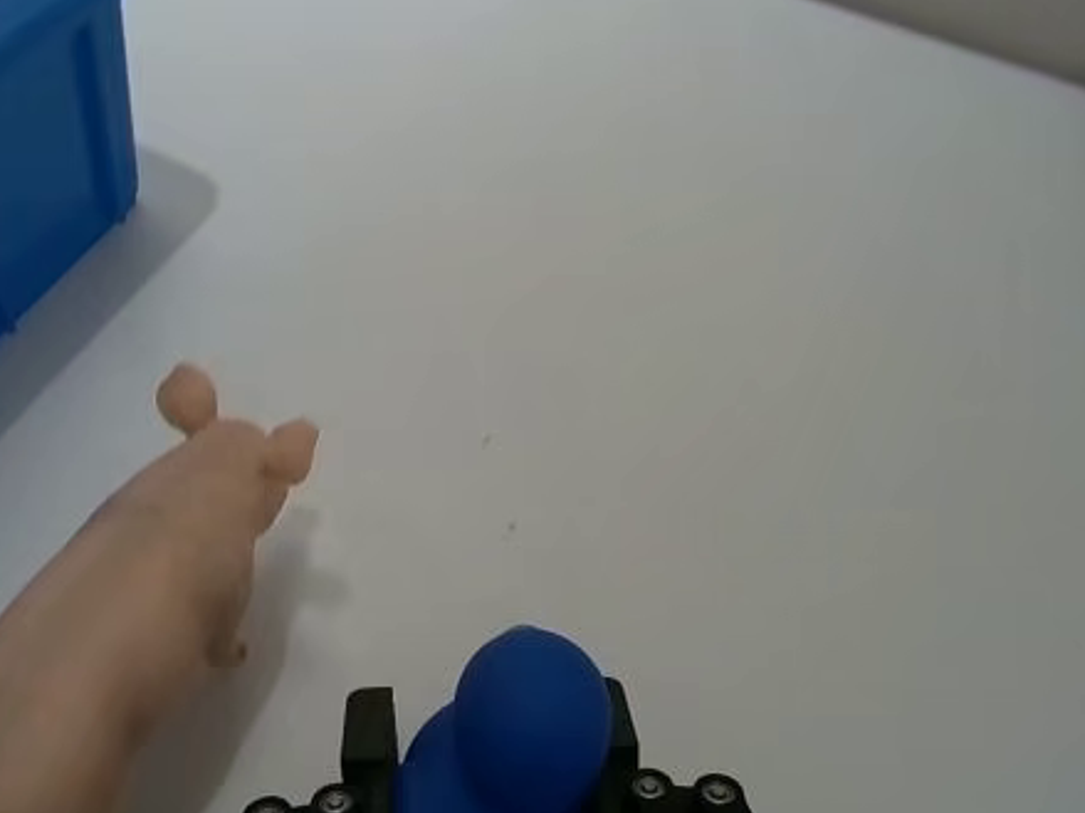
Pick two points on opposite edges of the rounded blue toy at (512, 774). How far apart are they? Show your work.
Actual size ≈ 3.2 cm
Edge pixels: (399, 779), (601, 771)
Apparent size = √((601 - 399)² + (779 - 771)²) = 202 px
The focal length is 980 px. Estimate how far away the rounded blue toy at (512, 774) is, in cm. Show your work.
Distance from the camera = focal length · actual size / apparent size = 980 · 3.2 / 202 = 15.5 cm
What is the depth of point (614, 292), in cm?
27.6
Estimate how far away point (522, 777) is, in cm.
14.5
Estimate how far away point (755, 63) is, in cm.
37.0
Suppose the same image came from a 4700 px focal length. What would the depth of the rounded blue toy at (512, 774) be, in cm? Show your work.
Distance from the camera = focal length · actual size / apparent size = 4700 · 3.2 / 202 = 74.5 cm
